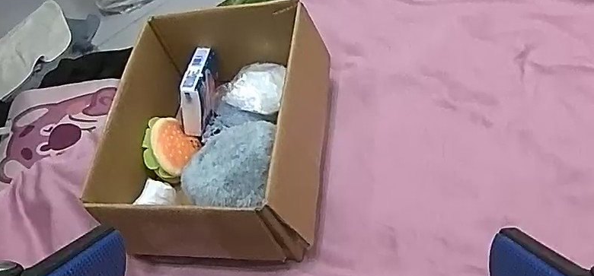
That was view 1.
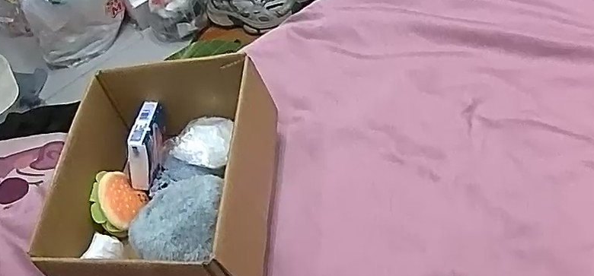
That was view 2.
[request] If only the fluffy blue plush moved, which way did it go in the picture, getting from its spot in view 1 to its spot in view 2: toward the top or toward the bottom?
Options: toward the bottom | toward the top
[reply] toward the bottom
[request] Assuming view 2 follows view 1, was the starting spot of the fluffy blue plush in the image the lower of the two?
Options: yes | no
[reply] no
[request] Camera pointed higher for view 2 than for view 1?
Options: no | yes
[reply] yes
